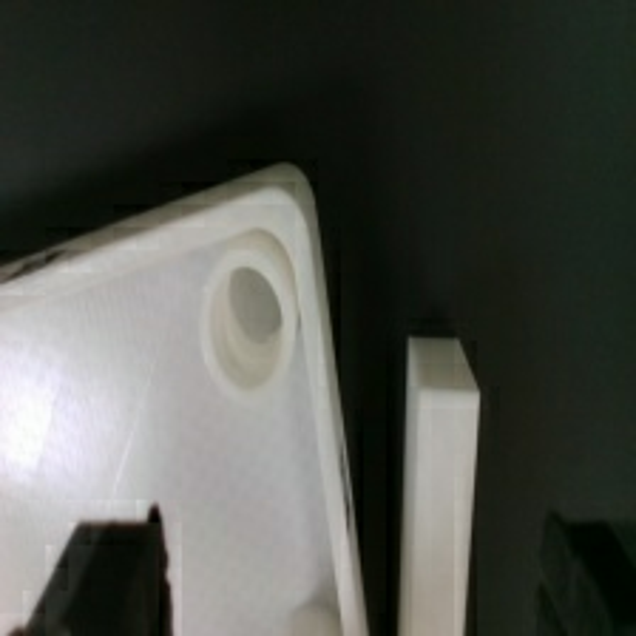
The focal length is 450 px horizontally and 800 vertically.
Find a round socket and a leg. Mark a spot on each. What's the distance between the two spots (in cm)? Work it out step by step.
Round socket: at (251, 308), depth ≈ 17.7 cm
Leg: at (435, 469), depth ≈ 16.2 cm
Gap across the image ≈ 7.7 cm
Depth gap = 17.7 - 16.2 = 1.5 cm
Total distance = √(gap across the image² + depth gap²) = √(7.7² + 1.5²) = 7.8 cm
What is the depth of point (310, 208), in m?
0.17
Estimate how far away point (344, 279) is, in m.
0.18
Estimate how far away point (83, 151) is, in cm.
17.5
